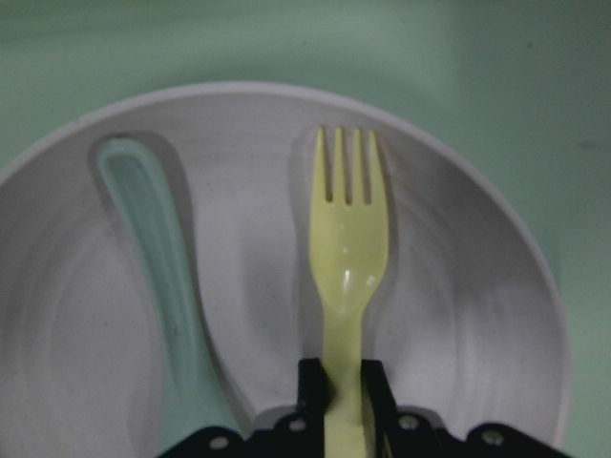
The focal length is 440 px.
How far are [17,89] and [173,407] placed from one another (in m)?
0.115

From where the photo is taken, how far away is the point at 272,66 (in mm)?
136

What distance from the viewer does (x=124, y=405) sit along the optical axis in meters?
0.158

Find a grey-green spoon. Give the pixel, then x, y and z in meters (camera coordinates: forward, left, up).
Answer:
(143, 200), at (0.133, 0.049, 0.009)

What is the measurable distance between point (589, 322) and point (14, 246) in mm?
195

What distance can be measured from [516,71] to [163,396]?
16.0 cm

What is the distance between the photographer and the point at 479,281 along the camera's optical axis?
144mm

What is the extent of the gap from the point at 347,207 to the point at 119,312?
8.4cm

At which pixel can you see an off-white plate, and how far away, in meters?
(458,315), 0.155 meters

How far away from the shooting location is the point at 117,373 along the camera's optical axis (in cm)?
15.5

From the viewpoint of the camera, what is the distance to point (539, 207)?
151 millimetres

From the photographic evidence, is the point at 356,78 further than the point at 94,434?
No

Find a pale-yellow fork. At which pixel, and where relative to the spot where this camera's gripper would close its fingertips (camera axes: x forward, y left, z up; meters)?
(348, 258), offset (-0.021, -0.001, 0.049)

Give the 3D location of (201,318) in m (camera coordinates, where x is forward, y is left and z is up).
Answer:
(0.151, 0.036, -0.030)

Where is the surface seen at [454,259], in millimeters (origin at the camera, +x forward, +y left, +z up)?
(144, -48, -9)

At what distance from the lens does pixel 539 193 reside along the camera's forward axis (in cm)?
15.0

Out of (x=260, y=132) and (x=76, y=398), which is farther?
(x=76, y=398)

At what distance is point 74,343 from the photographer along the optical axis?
15.1 centimetres

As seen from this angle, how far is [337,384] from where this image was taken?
0.147 meters
